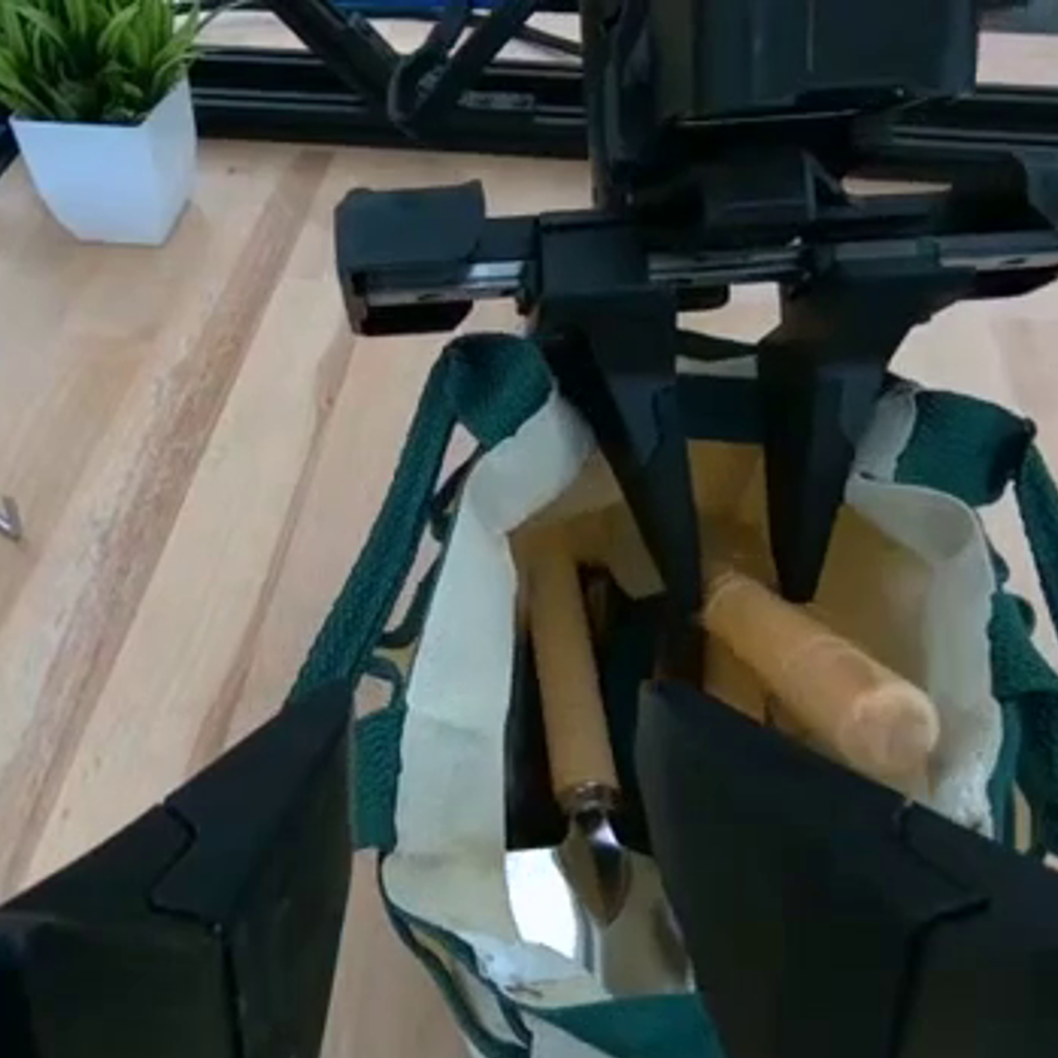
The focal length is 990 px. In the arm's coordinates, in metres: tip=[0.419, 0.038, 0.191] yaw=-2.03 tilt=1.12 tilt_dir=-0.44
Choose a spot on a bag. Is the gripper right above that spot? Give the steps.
Bag: pixel (547, 1020)
Where the gripper would land: (482, 938)
Offset right in the picture ≈ 0.010 m
Offset up in the picture ≈ -0.011 m
Picture right, in the arm's axes = (cos(yaw), sin(yaw)) = (cos(-2.03), sin(-2.03)) = (-0.443, -0.896)
Picture up, in the arm's axes = (-sin(yaw), cos(yaw)) = (0.896, -0.443)
Move = offset right × picture right + offset up × picture up = 0.010 × (-0.443, -0.896) + (-0.011) × (0.896, -0.443) = (-0.014, -0.004) m
Target = tip + move = (0.419, 0.038) + (-0.014, -0.004) = (0.405, 0.034) m
Distance to move = √((-0.014)² + (-0.004)²) = 0.015 m
Lined up (within 0.02 m)? 0.015 < 0.02, so yes
